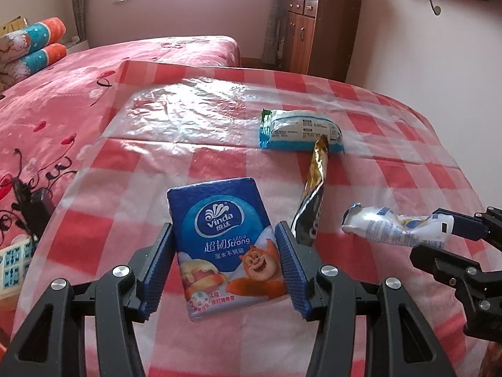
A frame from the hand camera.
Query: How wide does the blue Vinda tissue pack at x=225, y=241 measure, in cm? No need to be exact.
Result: Around 5 centimetres, I'd say.
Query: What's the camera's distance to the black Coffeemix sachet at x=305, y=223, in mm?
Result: That's 156 millimetres.
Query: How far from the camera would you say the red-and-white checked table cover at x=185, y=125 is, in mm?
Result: I'd estimate 280 millimetres.
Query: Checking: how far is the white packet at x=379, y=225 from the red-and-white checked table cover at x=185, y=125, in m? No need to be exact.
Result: Estimated: 0.24 metres.
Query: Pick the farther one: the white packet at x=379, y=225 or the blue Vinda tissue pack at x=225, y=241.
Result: The white packet lies farther out.
